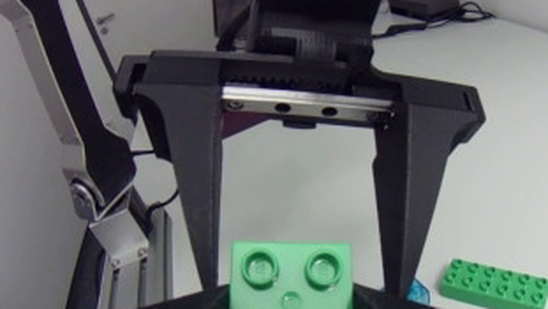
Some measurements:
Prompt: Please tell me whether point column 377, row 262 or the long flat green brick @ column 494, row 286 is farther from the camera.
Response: Point column 377, row 262

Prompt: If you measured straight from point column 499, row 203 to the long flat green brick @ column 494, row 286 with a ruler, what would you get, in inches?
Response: About 5.2 inches

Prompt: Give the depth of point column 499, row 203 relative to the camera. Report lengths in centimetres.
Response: About 38.4 centimetres

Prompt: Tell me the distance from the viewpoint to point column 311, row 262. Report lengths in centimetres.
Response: About 9.7 centimetres

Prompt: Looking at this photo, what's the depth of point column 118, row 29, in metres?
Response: About 2.732 metres

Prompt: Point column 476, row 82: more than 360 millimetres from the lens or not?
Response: Yes

